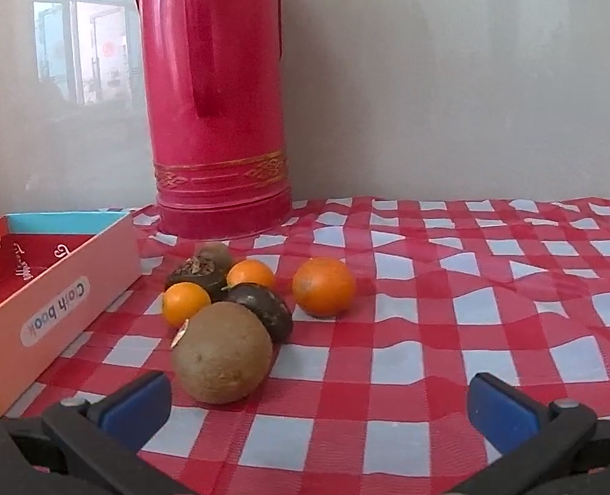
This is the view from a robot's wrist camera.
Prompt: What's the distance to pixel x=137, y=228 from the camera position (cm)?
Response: 46.8 cm.

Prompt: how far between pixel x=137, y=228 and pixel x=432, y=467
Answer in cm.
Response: 39.3 cm.

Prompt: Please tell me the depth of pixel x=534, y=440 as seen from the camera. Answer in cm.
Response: 6.9 cm.

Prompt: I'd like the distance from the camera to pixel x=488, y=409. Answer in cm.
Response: 10.9 cm.

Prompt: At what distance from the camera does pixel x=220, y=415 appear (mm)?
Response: 217 mm.

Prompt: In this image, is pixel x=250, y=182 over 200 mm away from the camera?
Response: Yes.

